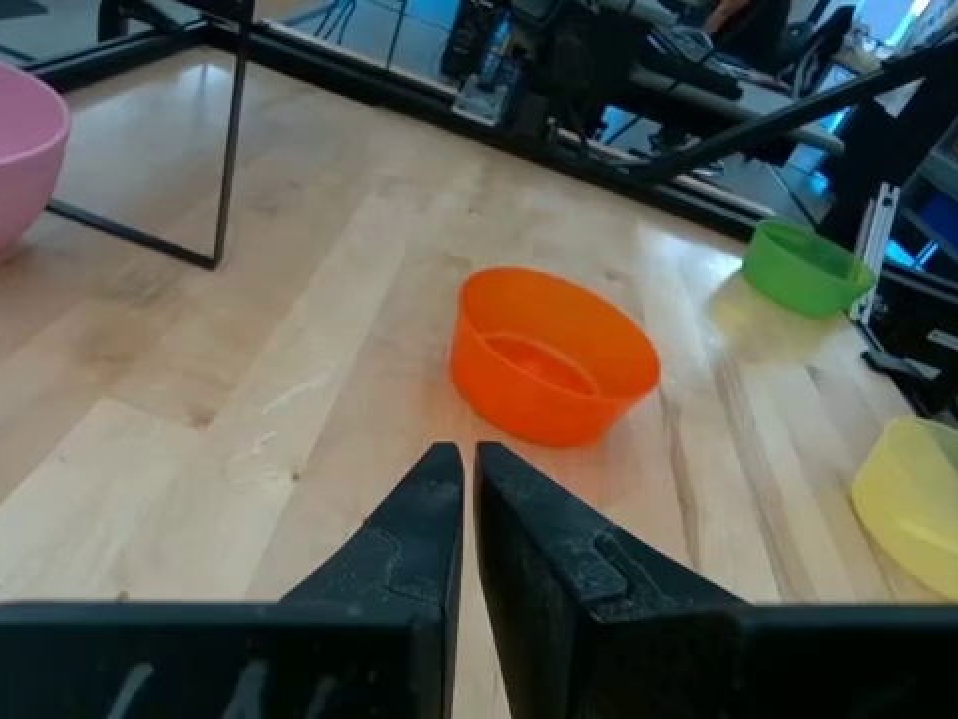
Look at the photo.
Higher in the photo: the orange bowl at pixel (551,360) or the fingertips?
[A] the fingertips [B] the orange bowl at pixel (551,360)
[B] the orange bowl at pixel (551,360)
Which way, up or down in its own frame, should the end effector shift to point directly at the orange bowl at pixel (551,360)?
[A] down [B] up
[A] down
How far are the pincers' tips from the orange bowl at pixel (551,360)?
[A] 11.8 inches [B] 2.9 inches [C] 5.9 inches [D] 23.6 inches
[A] 11.8 inches
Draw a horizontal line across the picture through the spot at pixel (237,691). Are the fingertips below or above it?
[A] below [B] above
[B] above
